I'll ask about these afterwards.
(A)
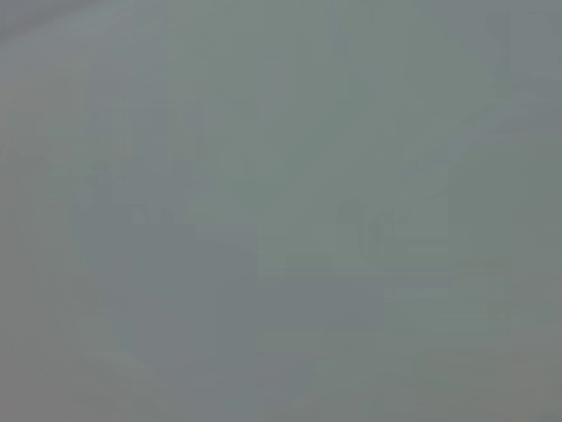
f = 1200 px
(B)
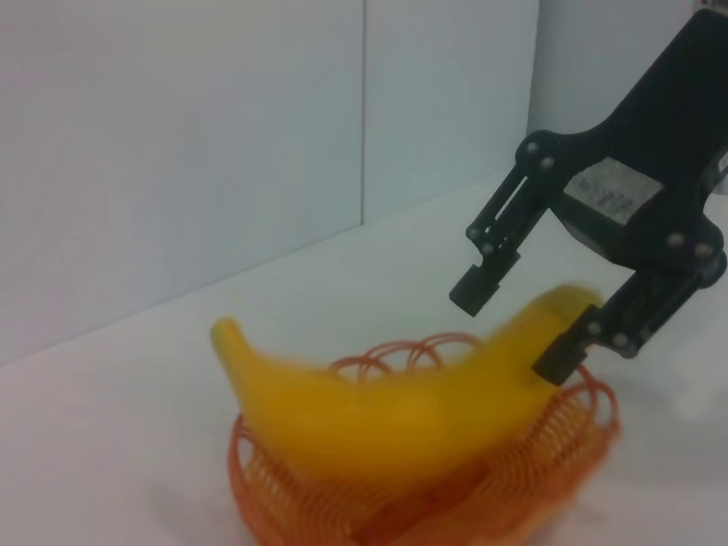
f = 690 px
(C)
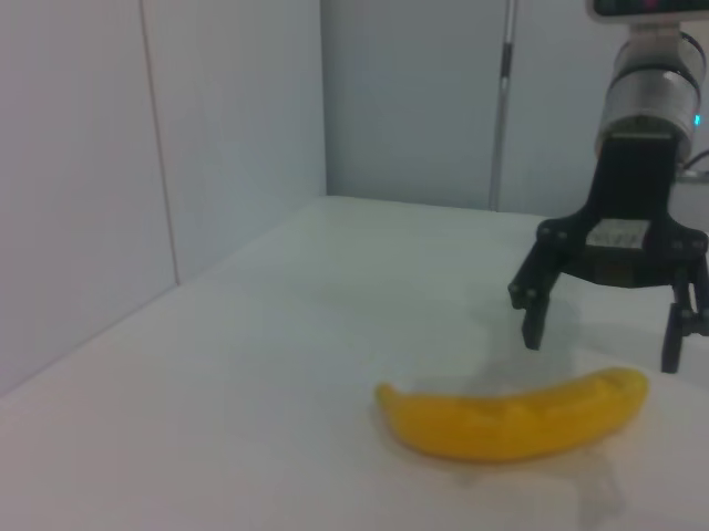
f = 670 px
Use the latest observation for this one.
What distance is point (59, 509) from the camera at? 0.386 meters
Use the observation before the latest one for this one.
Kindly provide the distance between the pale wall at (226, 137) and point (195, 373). 0.184 meters
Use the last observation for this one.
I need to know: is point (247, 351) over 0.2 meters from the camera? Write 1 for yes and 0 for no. 1
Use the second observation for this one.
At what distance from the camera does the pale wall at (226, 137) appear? 0.500 meters
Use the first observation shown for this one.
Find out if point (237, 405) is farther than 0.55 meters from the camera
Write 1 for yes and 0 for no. 0
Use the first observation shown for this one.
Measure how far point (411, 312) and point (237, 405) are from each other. 0.065 meters
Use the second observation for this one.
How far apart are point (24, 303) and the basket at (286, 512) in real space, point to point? 0.231 meters
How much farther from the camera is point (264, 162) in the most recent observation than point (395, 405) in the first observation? 0.495 meters
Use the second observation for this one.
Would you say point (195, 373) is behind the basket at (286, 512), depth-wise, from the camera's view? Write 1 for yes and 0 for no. 1
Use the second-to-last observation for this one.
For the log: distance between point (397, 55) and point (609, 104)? 0.349 meters
